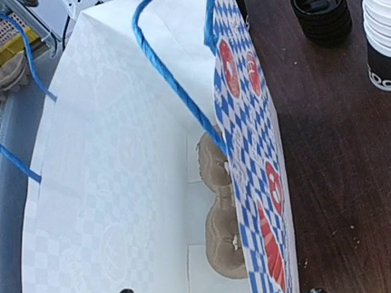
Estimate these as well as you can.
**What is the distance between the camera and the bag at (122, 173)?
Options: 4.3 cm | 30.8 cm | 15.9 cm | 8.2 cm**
30.8 cm

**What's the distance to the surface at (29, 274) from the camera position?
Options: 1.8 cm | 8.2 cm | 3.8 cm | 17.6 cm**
17.6 cm

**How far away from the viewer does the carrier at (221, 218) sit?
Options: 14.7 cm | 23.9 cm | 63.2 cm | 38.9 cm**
38.9 cm

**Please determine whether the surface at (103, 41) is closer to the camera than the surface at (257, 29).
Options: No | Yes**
Yes

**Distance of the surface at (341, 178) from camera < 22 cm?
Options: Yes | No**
No

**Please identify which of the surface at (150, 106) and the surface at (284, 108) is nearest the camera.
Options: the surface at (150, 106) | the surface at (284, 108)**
the surface at (150, 106)

